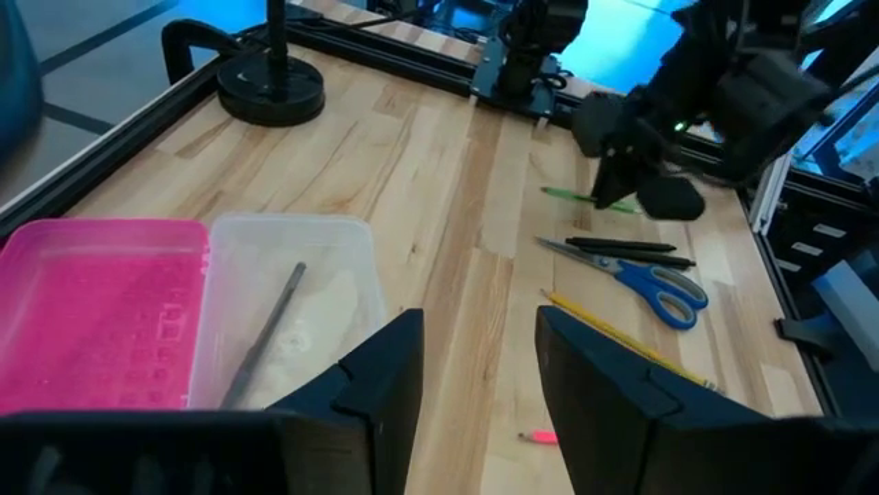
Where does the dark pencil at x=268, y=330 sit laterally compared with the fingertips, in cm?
left by 14.9
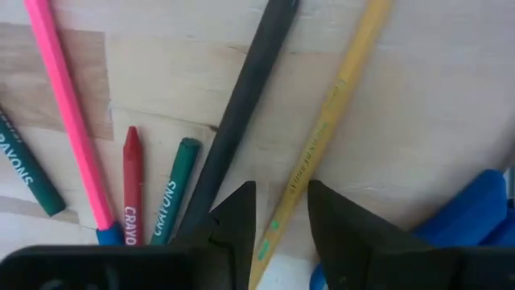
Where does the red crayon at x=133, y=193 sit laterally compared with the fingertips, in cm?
left by 6.8
